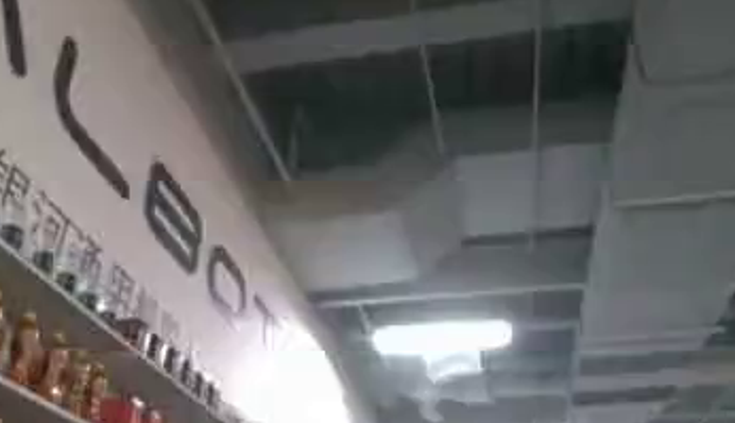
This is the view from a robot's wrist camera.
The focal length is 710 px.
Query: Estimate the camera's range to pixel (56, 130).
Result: Roughly 268 cm.
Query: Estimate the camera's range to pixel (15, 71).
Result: Roughly 250 cm.
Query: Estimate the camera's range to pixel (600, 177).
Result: Roughly 473 cm.
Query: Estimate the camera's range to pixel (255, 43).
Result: Roughly 390 cm.
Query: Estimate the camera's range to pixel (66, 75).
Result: Roughly 282 cm.
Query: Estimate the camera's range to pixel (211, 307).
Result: Roughly 388 cm.
